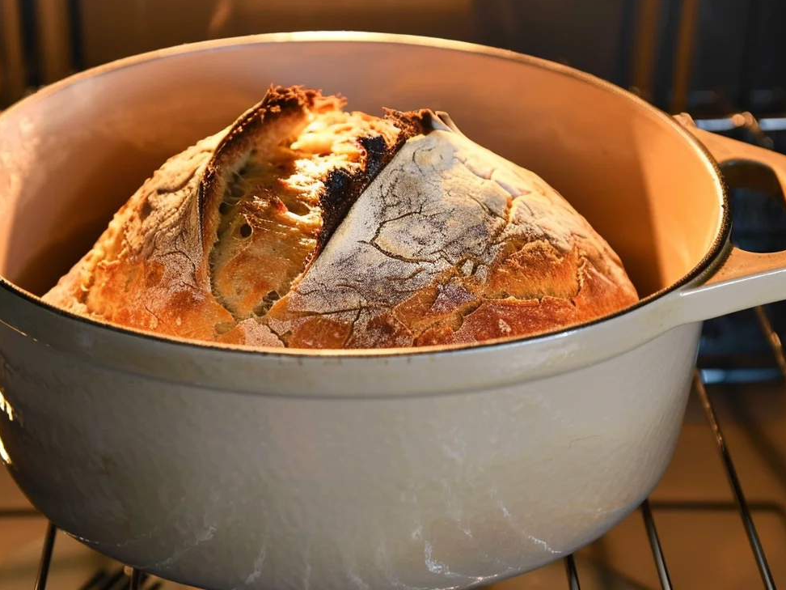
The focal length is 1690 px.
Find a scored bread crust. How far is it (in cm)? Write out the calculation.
Pixel: (366, 244)
Opposite edges: (97, 244), (610, 248)
Size in pixels = √((610 - 97)² + (248 - 244)²) = 513 px
Real size ≈ 17.1 cm
Depth = focal length · real size / size in pixels = 1690 · 17.1 / 513 = 56.3 cm
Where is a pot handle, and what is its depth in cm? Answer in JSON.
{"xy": [767, 269], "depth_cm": 50.9}
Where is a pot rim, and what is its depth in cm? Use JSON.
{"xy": [334, 36], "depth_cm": 65.6}
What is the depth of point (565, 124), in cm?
64.4
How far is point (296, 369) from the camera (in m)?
0.462
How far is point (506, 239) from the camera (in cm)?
56.5
